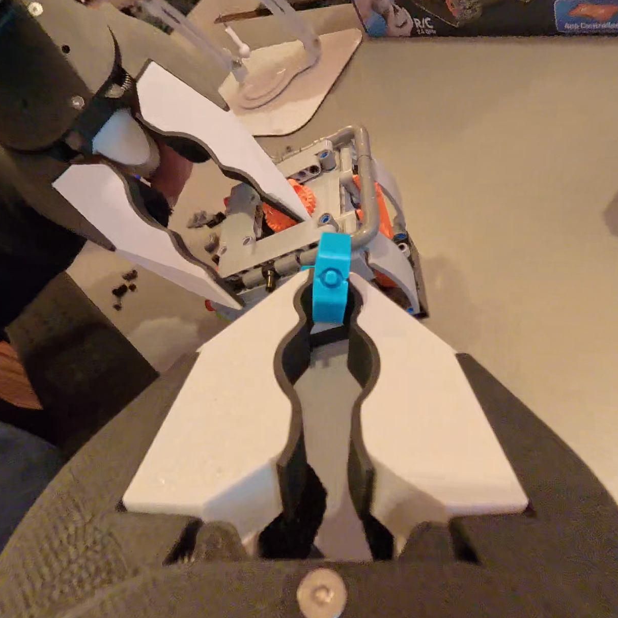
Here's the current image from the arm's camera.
How far into the scene is point (230, 18), counting from the camera, in cm?
72.9

How far into the scene is the white stand seen at (273, 57), counting from the camera, in cm?
55.5

How far into the scene is point (263, 103), counting from the camera, in cm?
50.4

How far into the scene is point (121, 424), counting from the camera, in cm?
7.8

How far into the scene is point (158, 548), counting from the camera, in cm?
5.9

How far into the scene is point (251, 495), counting from the camera, in cm?
6.7

From where the camera sits, does point (207, 243) lie nearer than point (65, 124)? (Y/N)
N

